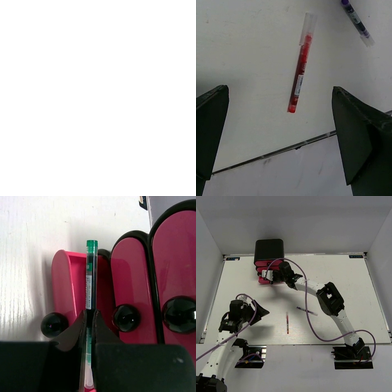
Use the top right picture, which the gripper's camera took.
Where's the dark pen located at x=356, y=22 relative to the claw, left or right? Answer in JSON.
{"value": "right"}
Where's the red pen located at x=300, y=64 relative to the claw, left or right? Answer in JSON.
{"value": "right"}
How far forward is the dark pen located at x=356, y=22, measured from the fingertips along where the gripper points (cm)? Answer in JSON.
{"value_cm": 20.6}
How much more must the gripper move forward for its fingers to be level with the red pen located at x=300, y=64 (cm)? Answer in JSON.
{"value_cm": 11.0}
